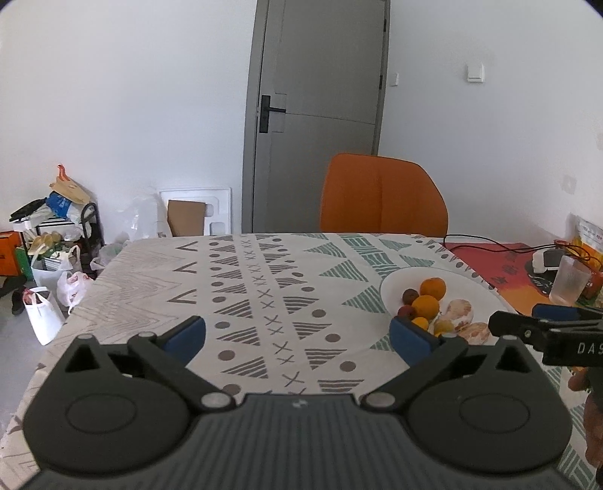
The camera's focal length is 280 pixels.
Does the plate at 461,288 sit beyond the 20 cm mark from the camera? Yes.
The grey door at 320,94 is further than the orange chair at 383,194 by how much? Approx. 65.4 cm.
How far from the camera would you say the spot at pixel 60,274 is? Approx. 114.6 cm.
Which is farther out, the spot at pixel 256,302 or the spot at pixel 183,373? The spot at pixel 256,302.
